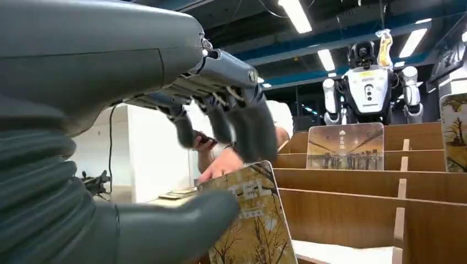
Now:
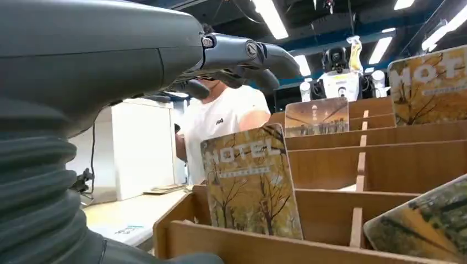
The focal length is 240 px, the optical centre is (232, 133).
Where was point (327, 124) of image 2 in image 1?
[358, 154]
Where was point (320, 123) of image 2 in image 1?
[348, 153]
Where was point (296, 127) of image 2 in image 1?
[319, 155]
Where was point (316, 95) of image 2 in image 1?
[340, 92]
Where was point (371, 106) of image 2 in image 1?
[412, 133]
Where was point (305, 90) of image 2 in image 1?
[329, 87]
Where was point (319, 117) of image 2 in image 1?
[348, 145]
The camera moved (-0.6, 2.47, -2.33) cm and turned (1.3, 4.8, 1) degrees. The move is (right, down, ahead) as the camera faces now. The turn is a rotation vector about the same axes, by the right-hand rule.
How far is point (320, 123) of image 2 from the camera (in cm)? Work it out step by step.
Match in image 1: (348, 153)
Lens distortion: small
With the camera's turn undone = (348, 153) rotated by (-1.3, -4.8, -1) degrees = (325, 156)
Parallax in y = 156 - 123 = 33 px
Pixels from centre = 156 - 133 = 23 px
Depth = (focal length * move down - pixels from centre * move ahead) / parallax = (240 * 2.47 - 23 * (-2.33)) / 33 = (592.8 - (-53.59)) / 33 = 646.39 / 33 = 19.6 cm
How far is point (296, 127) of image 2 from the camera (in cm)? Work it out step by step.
Match in image 1: (319, 155)
Lens distortion: small
With the camera's turn undone = (319, 155) rotated by (-1.3, -4.8, -1) degrees = (297, 159)
Parallax in y = 159 - 127 = 32 px
Pixels from centre = 159 - 133 = 26 px
Depth = (focal length * move down - pixels from centre * move ahead) / parallax = (240 * 2.47 - 26 * (-2.33)) / 32 = (592.8 - (-60.58)) / 32 = 653.38 / 32 = 20.4 cm
